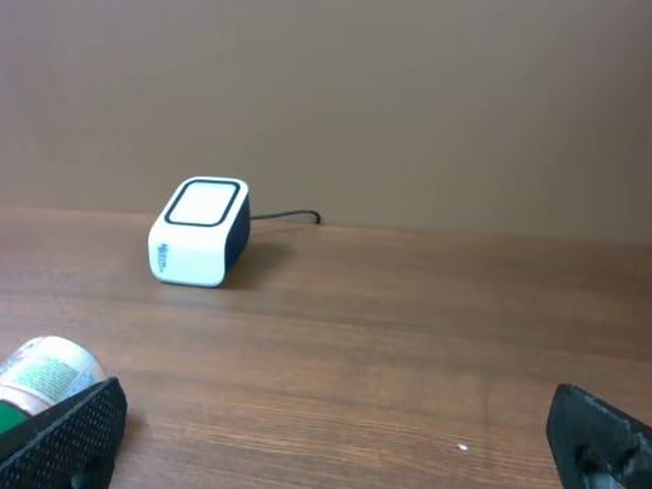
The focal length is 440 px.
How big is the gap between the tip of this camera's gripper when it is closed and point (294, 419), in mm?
246

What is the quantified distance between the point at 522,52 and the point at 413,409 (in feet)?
1.371

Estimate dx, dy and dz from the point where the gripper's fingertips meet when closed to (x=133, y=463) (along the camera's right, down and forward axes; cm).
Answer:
(-12.8, 10.9, 19.4)

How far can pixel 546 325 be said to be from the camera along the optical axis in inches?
16.50

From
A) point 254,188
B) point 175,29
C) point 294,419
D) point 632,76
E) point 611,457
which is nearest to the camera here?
point 611,457

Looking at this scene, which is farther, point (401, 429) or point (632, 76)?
point (632, 76)

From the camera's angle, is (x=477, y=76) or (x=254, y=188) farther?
(x=254, y=188)

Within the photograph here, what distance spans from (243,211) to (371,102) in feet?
0.692

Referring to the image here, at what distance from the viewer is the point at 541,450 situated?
0.964 ft

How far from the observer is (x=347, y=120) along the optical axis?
56.9cm

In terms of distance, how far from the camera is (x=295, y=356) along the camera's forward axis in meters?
0.383

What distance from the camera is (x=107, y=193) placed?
68.0 centimetres

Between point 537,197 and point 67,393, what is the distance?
21.69 inches

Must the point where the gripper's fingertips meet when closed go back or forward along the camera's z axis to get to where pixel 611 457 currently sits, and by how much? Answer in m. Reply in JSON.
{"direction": "back", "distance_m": 0.022}

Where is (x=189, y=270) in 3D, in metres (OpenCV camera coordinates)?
(-0.147, 0.028, 0.478)

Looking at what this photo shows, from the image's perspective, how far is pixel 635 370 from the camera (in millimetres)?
362

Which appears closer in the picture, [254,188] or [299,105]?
[299,105]

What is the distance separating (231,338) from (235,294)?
7.6 cm

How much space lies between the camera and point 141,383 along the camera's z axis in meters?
0.356

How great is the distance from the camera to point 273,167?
0.616 metres

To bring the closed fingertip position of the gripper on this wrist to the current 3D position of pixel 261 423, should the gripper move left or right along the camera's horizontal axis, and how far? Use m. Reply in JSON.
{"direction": "left", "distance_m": 0.049}

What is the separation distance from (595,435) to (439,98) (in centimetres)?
51.6

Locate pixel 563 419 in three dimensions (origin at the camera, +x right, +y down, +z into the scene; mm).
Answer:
(49, 36, 88)

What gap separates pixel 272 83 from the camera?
22.23 inches

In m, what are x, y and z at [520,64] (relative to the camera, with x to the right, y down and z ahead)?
(0.228, -0.210, 0.505)

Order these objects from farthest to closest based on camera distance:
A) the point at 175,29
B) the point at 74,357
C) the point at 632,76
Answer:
1. the point at 175,29
2. the point at 632,76
3. the point at 74,357

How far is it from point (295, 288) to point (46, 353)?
0.814 ft
